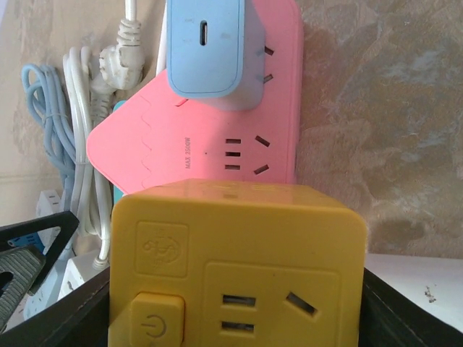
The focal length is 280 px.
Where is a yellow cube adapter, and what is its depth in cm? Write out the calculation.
Pixel: (222, 264)
Endpoints: (111, 263), (363, 263)
Size in pixels = 363 - 111 = 252 px
Physical size ≈ 5.8 cm
Depth = focal length * physical size / size in pixels = 280 * 5.8 / 252 = 6.4 cm
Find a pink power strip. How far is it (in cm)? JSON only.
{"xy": [163, 137], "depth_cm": 14.7}
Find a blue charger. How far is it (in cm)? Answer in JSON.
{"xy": [215, 37], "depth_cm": 9.2}
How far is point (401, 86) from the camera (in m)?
0.125
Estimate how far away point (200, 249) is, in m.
0.064
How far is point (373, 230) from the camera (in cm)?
13.7
